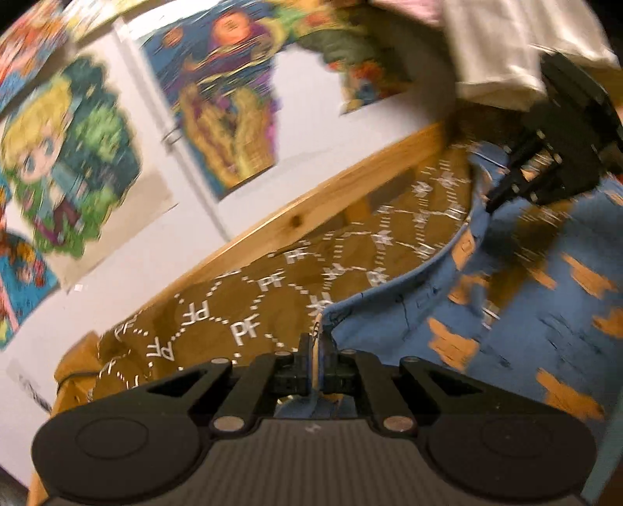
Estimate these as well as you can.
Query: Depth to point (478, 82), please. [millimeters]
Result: 357 mm
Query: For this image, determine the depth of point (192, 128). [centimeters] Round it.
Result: 40 cm
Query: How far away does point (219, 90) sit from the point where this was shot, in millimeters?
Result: 402 mm
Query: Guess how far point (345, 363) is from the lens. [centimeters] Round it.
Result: 10 cm
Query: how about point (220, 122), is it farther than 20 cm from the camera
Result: yep
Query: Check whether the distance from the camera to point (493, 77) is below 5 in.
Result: nope
